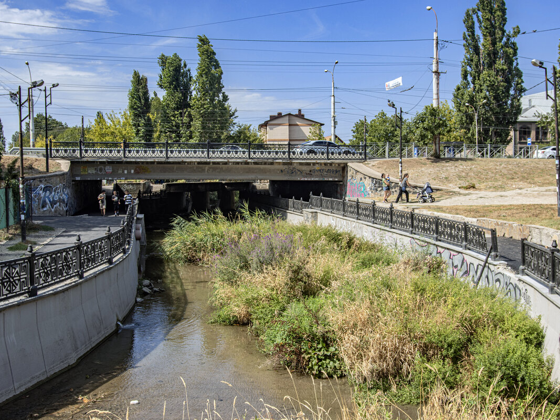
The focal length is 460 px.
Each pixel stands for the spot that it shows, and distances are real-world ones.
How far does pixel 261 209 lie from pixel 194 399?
29361 mm

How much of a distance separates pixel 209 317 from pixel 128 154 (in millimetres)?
20763

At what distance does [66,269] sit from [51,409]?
9.98 feet

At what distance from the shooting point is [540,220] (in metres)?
14.9

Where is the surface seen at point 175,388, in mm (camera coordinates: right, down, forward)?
(-1862, 3176, 8200)

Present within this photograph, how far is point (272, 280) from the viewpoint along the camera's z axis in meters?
11.8

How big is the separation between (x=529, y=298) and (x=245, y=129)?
193 feet

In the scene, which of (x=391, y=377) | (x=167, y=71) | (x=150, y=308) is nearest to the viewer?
(x=391, y=377)

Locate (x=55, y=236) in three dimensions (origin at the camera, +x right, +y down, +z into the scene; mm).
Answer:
(-8470, 1002, 17399)

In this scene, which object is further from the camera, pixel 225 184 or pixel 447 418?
pixel 225 184

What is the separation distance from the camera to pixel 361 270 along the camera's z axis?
1131cm

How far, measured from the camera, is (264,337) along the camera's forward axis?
9899 millimetres

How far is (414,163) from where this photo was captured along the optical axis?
34659 mm

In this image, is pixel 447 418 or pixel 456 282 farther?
pixel 456 282

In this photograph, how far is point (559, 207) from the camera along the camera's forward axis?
51.3 ft

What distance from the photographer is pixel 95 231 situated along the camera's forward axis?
18.5 meters

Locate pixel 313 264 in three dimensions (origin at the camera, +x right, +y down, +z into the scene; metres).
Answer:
(0.89, 1.44, 12.19)

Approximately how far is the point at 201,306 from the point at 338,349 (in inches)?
258

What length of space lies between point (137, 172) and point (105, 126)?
34.1 meters

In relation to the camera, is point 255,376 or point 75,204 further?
point 75,204

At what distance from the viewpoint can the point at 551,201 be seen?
21.7 meters

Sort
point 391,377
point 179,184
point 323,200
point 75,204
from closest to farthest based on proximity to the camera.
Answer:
point 391,377
point 323,200
point 75,204
point 179,184

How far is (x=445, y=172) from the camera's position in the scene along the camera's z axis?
32218 mm
